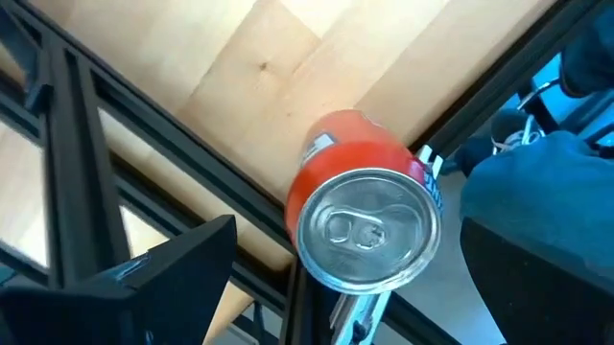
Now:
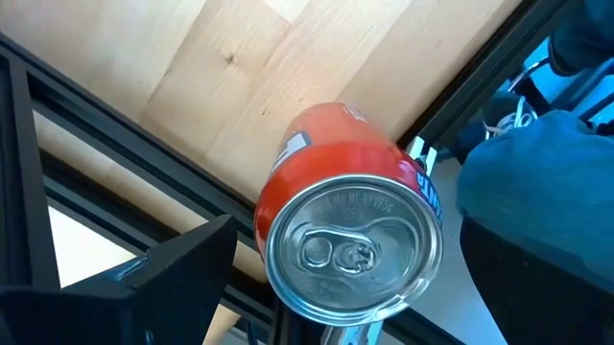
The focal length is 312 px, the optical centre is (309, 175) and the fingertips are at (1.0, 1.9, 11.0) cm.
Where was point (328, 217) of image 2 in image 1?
[348, 201]
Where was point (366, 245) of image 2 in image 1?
[379, 226]
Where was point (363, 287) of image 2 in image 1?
[374, 262]
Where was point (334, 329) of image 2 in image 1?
[344, 307]
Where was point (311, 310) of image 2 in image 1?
[329, 279]
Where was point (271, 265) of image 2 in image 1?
[300, 240]
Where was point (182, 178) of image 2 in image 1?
[211, 168]
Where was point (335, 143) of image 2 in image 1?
[355, 142]
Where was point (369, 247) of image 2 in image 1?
[381, 228]
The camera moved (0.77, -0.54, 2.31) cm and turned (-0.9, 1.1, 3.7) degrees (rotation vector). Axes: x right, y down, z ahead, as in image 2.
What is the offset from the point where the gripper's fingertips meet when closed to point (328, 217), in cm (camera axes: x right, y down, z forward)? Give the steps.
In image 1: (348, 201)
Lens distortion: small
Without the rotation = (348, 201) rotated by (0.9, -1.1, -3.7) degrees = (343, 194)
Disparity in y = 194 - 217 = -23 px
Pixels from centre = 194 - 175 = 19 px
Depth = (focal length * move down - pixels from centre * move ahead) / disparity = (312 * (-0.54) - 19 * 2.31) / (-23) = (-168.48 - 43.89) / (-23) = -212.37 / (-23) = 9.2 cm
Right of the camera = (x - centre x) * depth / focal length = (328 - 309) * 9.2 / 312 = 0.6 cm
Down from the camera = (y - centre y) * depth / focal length = (217 - 175) * 9.2 / 312 = 1.2 cm
Offset = (right, down, depth) - fingertips = (0.6, 1.2, 9.2) - (1.0, 1.9, 11.0) = (-0.4, -0.7, -1.8) cm
Would the fingertips close on that exact spot? maybe
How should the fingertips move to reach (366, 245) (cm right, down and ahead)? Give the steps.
In image 1: (379, 226)
Lens distortion: small
Without the rotation = (379, 226) rotated by (0.9, -1.1, -3.7) degrees = (376, 216)
Disparity in y = 216 - 245 = -29 px
Pixels from centre = 216 - 175 = 41 px
Depth = (focal length * move down - pixels from centre * move ahead) / disparity = (312 * (-0.54) - 41 * 2.31) / (-29) = (-168.48 - 94.71) / (-29) = -263.19 / (-29) = 9.1 cm
Right of the camera = (x - centre x) * depth / focal length = (366 - 309) * 9.1 / 312 = 1.7 cm
Down from the camera = (y - centre y) * depth / focal length = (245 - 175) * 9.1 / 312 = 2.0 cm
Offset = (right, down, depth) - fingertips = (1.7, 2.0, 9.1) - (1.0, 1.9, 11.0) = (0.7, 0.1, -1.9) cm
Would the fingertips close on that exact spot? yes
